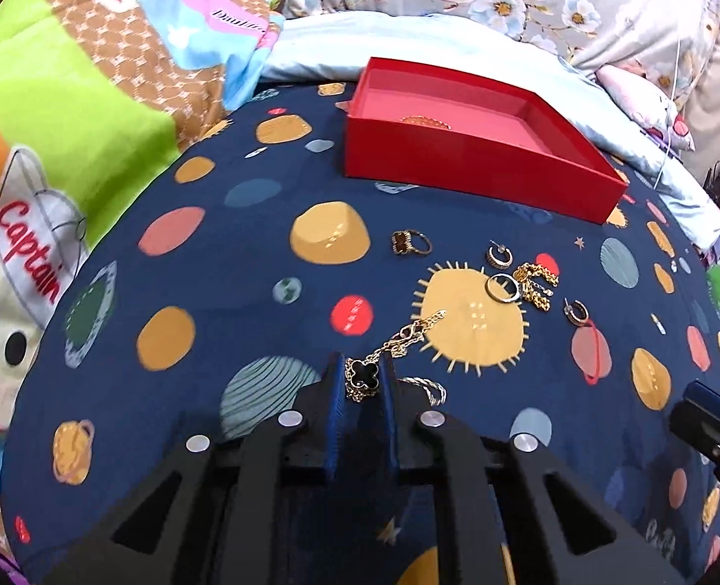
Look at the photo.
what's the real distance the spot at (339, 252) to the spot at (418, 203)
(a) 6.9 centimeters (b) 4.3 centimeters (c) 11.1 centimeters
a
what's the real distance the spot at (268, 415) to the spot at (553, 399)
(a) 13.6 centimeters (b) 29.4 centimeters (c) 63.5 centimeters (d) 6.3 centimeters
a
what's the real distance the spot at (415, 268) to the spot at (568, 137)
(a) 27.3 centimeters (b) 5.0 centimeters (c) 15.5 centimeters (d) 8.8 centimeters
a
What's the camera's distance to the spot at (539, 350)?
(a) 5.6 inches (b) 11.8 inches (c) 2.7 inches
a
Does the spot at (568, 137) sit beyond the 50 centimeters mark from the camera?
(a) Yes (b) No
b
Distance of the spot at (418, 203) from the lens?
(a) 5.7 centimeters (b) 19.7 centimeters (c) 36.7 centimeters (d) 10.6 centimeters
b
